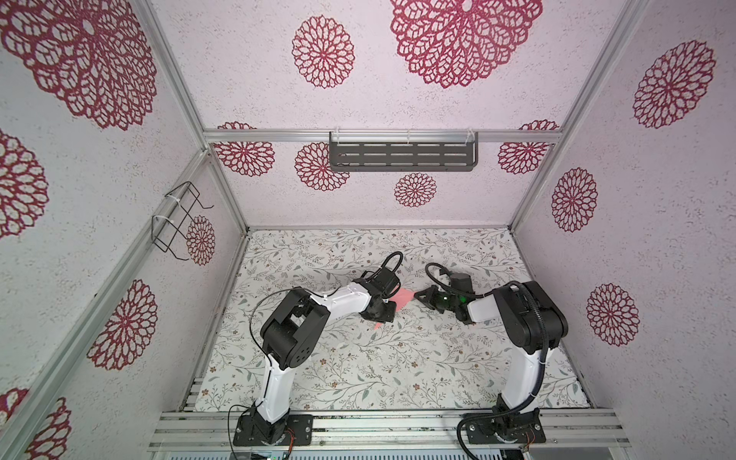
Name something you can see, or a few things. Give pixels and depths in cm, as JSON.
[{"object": "aluminium front rail", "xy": [187, 431], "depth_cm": 76.6}]
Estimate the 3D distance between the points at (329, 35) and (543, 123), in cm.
72.0
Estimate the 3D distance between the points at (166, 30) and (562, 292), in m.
1.420
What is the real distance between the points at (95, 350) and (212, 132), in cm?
69.8
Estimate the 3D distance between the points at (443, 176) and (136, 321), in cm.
106.6
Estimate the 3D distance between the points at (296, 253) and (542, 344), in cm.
88.8
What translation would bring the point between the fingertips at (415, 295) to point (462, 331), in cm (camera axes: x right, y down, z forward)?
14.0, 10.8, -8.0
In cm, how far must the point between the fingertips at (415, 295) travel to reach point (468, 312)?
26.6
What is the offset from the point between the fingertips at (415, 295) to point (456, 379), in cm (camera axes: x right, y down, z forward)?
9.0, 22.3, -17.9
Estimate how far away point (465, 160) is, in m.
0.954
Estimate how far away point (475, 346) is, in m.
0.908
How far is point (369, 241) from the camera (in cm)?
119.0
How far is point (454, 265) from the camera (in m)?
1.117
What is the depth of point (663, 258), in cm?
65.6
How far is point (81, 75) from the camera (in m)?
0.562
